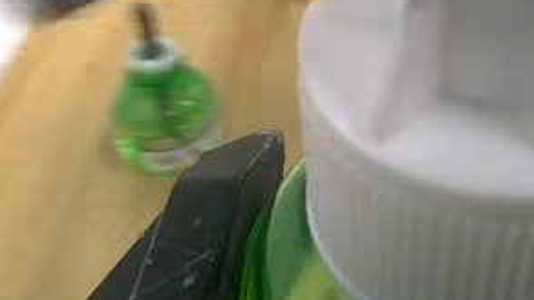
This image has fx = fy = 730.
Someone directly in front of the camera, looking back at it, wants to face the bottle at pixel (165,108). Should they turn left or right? right
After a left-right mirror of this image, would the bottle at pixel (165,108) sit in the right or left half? right
